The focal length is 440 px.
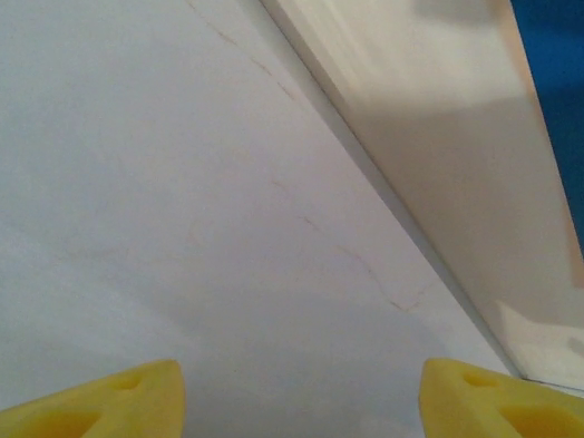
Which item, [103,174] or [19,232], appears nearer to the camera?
[19,232]

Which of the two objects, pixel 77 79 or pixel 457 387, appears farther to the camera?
pixel 77 79

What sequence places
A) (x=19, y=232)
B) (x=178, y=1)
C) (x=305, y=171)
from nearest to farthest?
(x=19, y=232) → (x=178, y=1) → (x=305, y=171)

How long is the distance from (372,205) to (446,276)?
0.562 ft

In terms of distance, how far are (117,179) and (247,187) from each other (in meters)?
0.08

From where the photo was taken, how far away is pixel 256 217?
0.27 m

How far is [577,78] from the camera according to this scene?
25.6 centimetres

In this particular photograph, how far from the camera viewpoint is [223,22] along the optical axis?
0.813 ft

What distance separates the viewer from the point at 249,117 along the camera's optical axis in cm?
26.2

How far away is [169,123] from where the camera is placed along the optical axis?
0.724 feet

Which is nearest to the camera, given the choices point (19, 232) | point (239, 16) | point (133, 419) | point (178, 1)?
point (133, 419)

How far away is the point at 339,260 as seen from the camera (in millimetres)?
329

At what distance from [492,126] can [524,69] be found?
0.174 feet

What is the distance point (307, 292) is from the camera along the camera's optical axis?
0.30 meters

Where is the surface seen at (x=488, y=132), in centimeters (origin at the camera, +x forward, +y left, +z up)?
(31.8, -14.4, 6.4)

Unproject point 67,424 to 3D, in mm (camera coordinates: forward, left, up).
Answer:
(72, 37, -34)

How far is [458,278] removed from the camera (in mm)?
511

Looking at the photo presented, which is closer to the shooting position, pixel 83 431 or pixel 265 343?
pixel 83 431

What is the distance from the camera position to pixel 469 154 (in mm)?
344

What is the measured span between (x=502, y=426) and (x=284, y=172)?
0.765 ft

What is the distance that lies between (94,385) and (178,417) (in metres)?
0.02

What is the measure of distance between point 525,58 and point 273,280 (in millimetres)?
203

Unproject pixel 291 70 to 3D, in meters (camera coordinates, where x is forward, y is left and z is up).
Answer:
(0.293, 0.000, 0.099)
